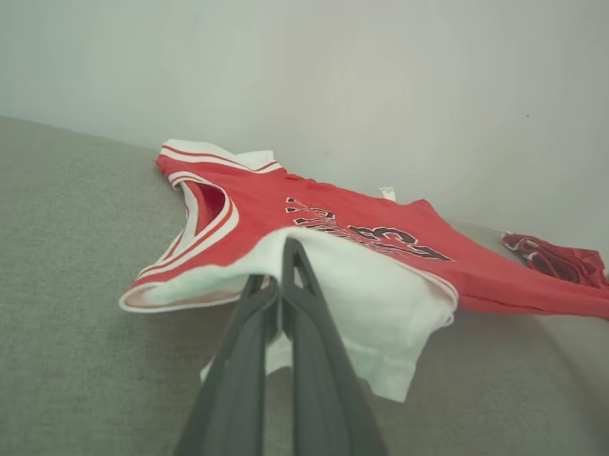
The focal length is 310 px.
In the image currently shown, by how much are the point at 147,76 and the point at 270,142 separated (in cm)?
22.3

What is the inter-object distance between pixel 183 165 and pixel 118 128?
24.5 centimetres

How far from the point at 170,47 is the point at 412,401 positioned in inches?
20.14

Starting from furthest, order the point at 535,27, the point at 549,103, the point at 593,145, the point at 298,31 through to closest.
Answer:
the point at 593,145
the point at 549,103
the point at 535,27
the point at 298,31

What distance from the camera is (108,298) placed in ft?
0.602

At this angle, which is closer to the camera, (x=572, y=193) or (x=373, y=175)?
(x=373, y=175)

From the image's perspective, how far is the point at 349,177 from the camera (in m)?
0.644

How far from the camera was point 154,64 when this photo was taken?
16.96 inches

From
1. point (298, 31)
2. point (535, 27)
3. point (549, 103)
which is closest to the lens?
point (298, 31)

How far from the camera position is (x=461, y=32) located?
0.518 m

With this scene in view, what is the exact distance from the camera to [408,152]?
641 millimetres

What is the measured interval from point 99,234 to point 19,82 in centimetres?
38.4

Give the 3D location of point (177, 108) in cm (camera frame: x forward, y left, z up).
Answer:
(47.8, 20.4, 19.4)

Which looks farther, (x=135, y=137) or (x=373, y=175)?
(x=373, y=175)

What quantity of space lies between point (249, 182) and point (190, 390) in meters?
0.240

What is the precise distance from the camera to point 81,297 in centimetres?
17.8

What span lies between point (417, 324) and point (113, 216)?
9.13 inches

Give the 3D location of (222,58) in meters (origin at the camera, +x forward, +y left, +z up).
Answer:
(0.451, 0.123, 0.259)

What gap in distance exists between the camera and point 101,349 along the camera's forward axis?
16.1cm

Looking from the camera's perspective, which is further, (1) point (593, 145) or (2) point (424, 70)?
(1) point (593, 145)

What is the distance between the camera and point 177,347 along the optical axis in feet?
0.589

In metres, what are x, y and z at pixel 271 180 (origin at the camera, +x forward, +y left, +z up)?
(0.399, 0.042, 0.062)

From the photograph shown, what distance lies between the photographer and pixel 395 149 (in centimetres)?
62.8
